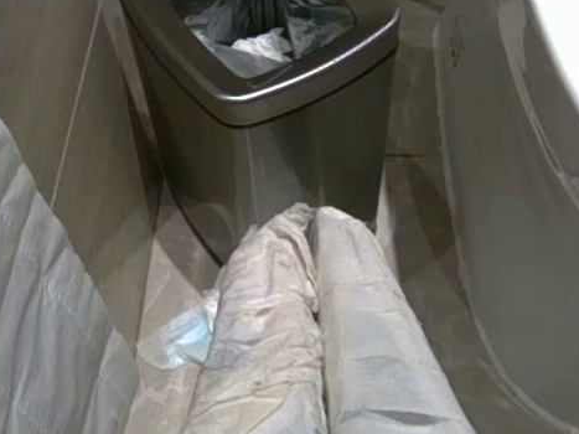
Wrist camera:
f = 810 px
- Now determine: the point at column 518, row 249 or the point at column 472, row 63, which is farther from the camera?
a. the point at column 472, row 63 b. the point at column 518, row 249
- a
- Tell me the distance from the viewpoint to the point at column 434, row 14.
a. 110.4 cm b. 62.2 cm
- a
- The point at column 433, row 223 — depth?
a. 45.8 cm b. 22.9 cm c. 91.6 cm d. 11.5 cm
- c
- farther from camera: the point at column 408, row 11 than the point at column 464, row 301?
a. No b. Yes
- b
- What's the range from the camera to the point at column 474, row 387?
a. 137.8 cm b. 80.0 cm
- b
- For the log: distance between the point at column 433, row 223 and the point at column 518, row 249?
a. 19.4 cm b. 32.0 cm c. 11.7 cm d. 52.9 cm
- a
